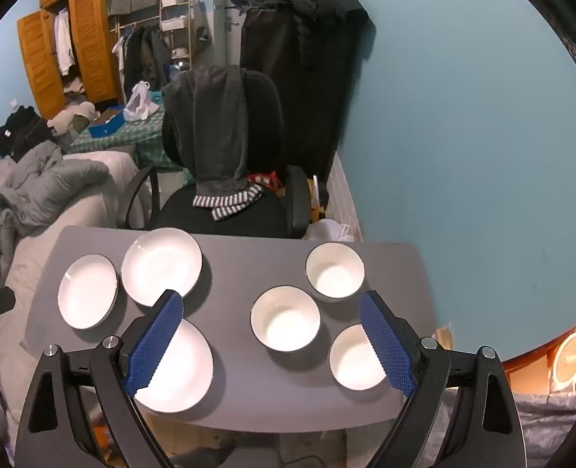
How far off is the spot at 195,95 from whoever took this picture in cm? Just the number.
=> 58
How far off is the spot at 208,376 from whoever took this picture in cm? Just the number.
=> 29
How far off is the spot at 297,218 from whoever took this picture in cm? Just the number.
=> 60
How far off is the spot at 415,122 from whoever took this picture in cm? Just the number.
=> 46
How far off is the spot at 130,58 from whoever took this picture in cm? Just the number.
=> 114
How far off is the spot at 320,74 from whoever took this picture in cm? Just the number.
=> 76
